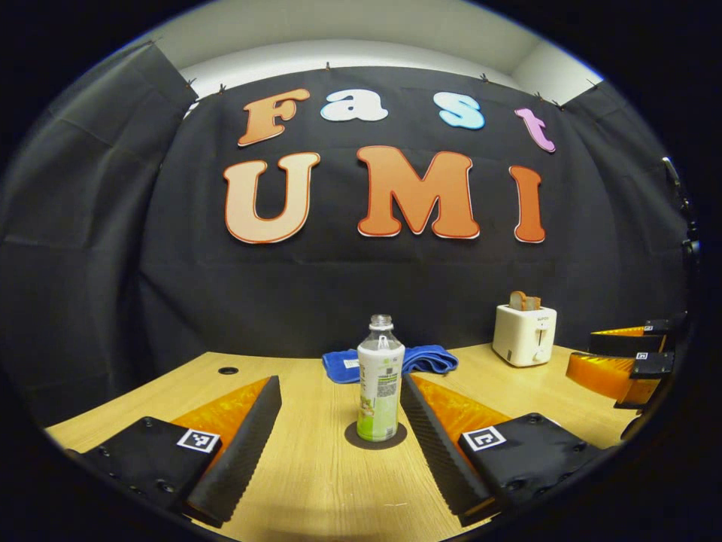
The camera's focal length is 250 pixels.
the coaster at (376, 444) distance from lens - 24.8 centimeters
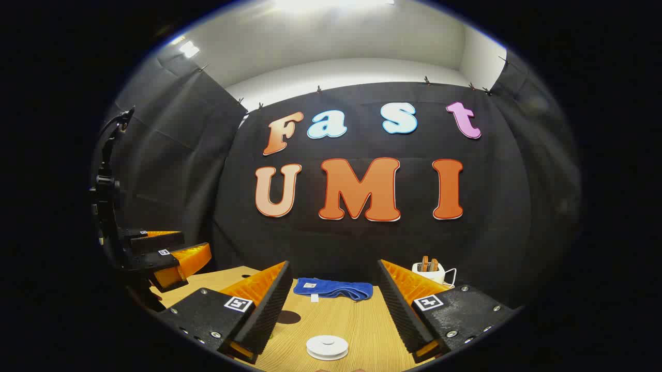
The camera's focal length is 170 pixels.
the folded blue cloth at (333, 289) distance from lens - 58.0 centimeters
